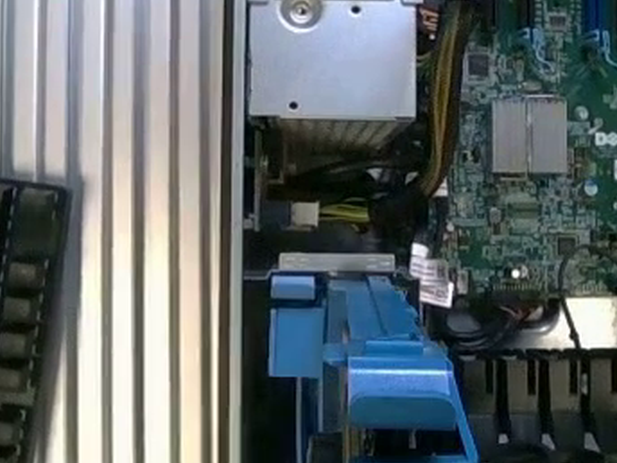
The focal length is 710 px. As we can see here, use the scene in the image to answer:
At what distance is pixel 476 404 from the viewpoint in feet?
1.092

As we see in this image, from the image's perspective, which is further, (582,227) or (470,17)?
(582,227)

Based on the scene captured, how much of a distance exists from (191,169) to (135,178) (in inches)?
1.32

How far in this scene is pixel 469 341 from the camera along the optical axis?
0.394m

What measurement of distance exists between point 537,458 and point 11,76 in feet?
1.155

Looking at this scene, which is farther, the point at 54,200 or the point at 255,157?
the point at 54,200

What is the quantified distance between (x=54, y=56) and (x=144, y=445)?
237 millimetres

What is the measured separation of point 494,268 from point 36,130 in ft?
0.919

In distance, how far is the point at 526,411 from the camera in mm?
332

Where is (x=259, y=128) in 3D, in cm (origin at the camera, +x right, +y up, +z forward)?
(-2.0, 4.2, 28.2)

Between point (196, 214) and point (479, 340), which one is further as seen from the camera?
point (196, 214)

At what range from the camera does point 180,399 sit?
42.6 cm

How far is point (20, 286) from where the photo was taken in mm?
392

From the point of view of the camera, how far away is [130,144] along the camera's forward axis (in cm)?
42.2

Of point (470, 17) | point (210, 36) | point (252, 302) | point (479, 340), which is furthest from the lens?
point (210, 36)

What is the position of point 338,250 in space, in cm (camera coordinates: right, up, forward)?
(1.4, -0.9, 34.1)

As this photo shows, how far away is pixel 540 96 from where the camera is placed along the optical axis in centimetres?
39.3

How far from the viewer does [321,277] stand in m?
0.272

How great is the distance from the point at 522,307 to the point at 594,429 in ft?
0.280

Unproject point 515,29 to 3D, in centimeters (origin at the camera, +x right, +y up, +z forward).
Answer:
(12.1, 11.7, 39.9)

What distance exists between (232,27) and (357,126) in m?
0.064

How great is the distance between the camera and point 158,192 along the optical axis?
0.423 m

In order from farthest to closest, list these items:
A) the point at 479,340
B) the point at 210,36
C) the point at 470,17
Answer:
the point at 210,36 → the point at 479,340 → the point at 470,17
